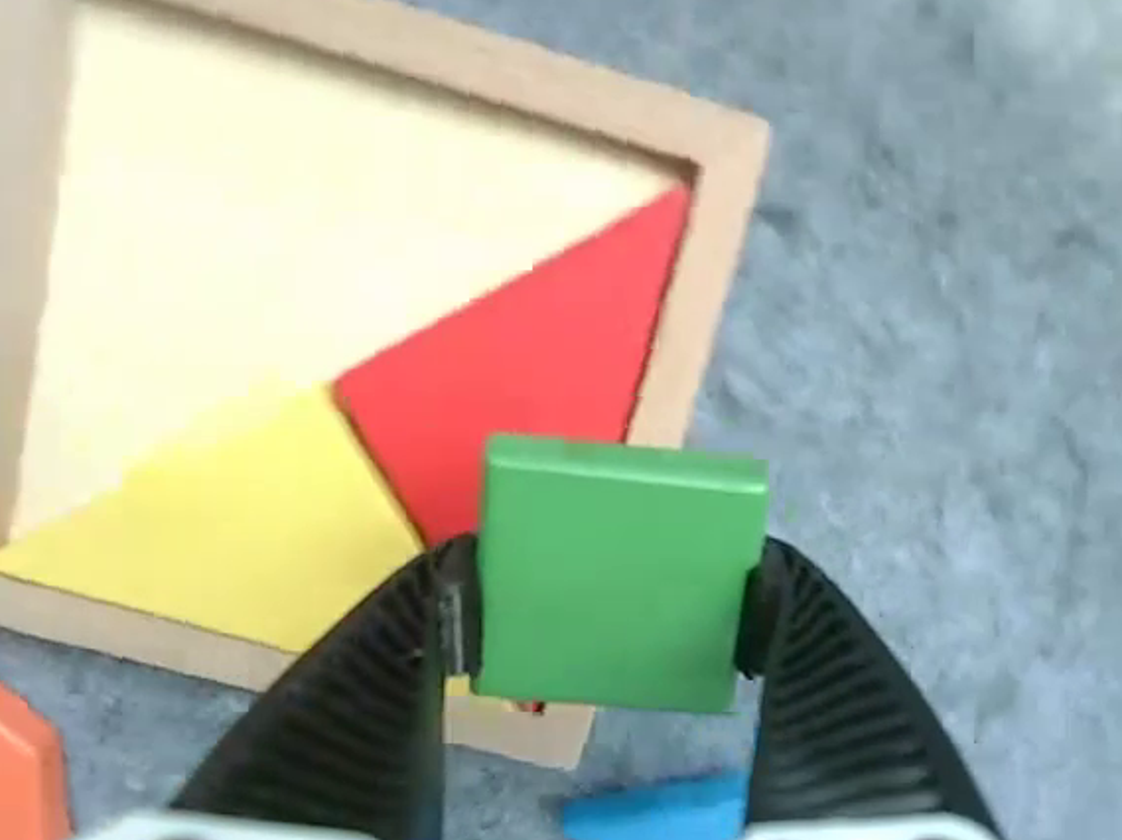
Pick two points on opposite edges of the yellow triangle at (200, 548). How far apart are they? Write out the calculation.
Physical size ≈ 3.7 cm
Edge pixels: (146, 461), (259, 641)
Size in pixels = √((259 - 146)² + (641 - 461)²) = 213 px
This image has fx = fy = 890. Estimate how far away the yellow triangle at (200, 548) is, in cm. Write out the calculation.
Distance from the camera = focal length × physical size / size in pixels = 890 × 3.7 / 213 = 15.5 cm
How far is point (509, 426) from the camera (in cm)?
15.2
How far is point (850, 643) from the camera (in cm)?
10.1
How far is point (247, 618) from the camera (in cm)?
15.7
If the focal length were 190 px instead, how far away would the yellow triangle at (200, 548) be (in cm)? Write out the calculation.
Distance from the camera = focal length × physical size / size in pixels = 190 × 3.7 / 213 = 3.3 cm
